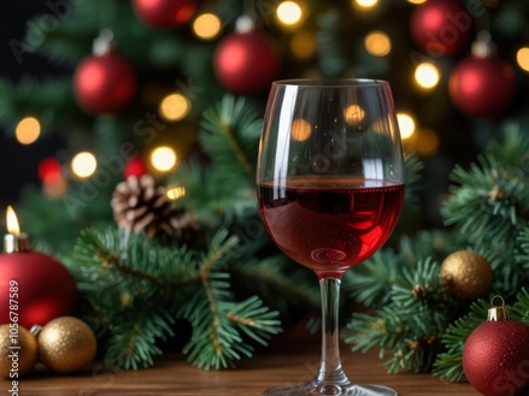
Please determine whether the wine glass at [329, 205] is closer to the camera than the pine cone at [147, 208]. Yes.
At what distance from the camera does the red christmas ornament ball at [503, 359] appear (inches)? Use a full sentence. Measured from the camera, the red christmas ornament ball at [503, 359] is 37.6 inches away.
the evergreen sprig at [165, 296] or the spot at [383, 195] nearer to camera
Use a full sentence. Comparing the evergreen sprig at [165, 296] with the spot at [383, 195], the nearer to the camera is the spot at [383, 195].
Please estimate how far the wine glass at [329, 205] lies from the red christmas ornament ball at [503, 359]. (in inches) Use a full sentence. Between the wine glass at [329, 205] and the red christmas ornament ball at [503, 359], the distance is 5.7 inches.
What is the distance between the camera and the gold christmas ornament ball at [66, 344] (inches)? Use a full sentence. The distance from the camera to the gold christmas ornament ball at [66, 344] is 40.8 inches.
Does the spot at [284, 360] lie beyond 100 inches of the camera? No.
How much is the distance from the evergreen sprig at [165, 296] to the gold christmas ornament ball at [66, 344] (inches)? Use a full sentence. The Euclidean distance from the evergreen sprig at [165, 296] to the gold christmas ornament ball at [66, 344] measures 3.9 inches.
